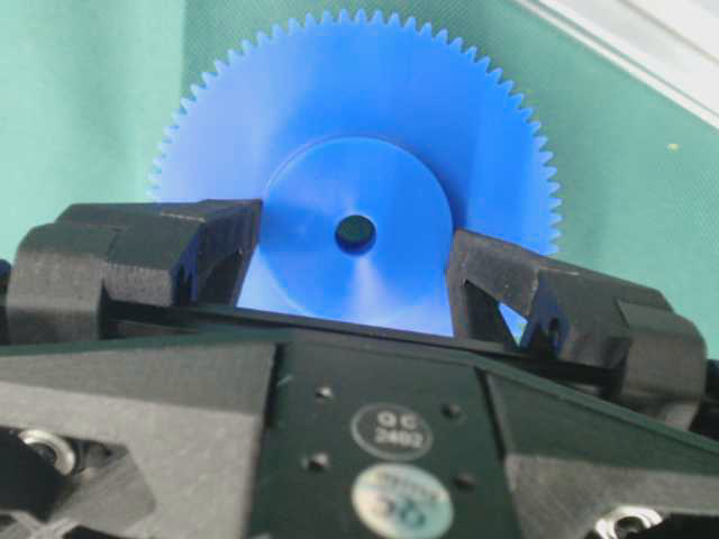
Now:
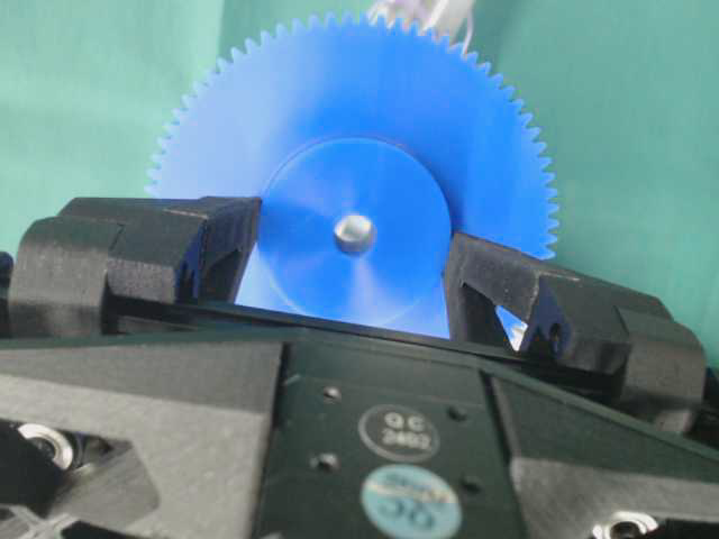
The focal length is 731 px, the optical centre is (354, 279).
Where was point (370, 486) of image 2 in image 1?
moved
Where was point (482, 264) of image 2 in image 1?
moved
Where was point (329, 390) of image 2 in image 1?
moved
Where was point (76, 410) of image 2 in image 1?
moved
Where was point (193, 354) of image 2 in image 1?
moved
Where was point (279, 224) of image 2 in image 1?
moved
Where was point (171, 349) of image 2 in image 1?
moved
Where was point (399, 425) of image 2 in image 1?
moved
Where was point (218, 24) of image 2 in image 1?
out of view
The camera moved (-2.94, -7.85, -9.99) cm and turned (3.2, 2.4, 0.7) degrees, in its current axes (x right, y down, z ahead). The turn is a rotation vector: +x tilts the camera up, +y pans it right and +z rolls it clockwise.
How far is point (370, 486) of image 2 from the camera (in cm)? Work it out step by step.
Same point in image 1: it moved, so can't triangulate
Estimated depth ≈ 7.8 cm
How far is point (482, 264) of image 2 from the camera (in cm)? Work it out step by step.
Same point in image 1: it moved, so can't triangulate
Estimated depth ≈ 16.6 cm
